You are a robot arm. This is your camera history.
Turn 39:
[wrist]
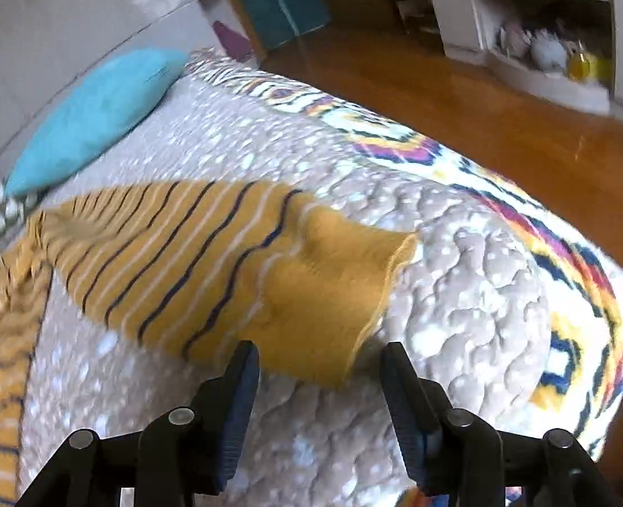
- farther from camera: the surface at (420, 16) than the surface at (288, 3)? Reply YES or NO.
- NO
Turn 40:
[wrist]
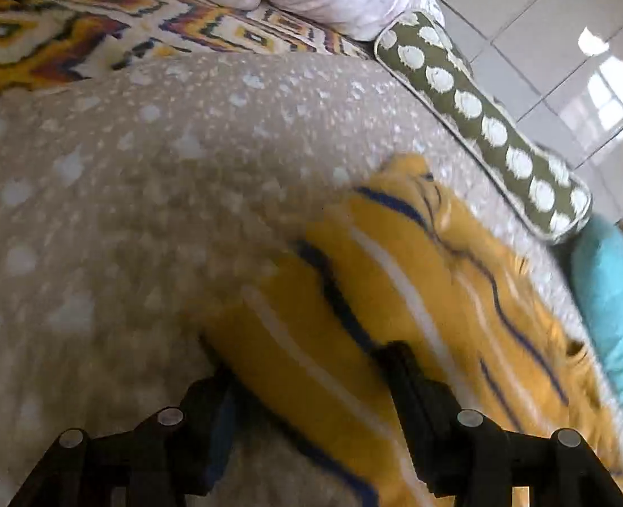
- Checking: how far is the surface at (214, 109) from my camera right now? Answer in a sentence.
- The depth of the surface at (214, 109) is 163mm.
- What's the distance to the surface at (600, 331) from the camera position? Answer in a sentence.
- The scene depth at the surface at (600, 331) is 380mm.
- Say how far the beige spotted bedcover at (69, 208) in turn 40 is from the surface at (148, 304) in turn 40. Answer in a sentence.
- Measured point to point, the beige spotted bedcover at (69, 208) in turn 40 and the surface at (148, 304) in turn 40 are 42mm apart.
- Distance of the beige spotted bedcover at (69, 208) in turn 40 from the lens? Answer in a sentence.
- From where the picture was taken, the beige spotted bedcover at (69, 208) in turn 40 is about 92mm away.
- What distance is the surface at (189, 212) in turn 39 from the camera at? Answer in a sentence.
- The camera is separated from the surface at (189, 212) in turn 39 by 241mm.
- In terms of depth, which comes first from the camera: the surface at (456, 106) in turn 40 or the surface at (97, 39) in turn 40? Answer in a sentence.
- The nearer to the camera, of the surface at (456, 106) in turn 40 and the surface at (97, 39) in turn 40, is the surface at (97, 39) in turn 40.
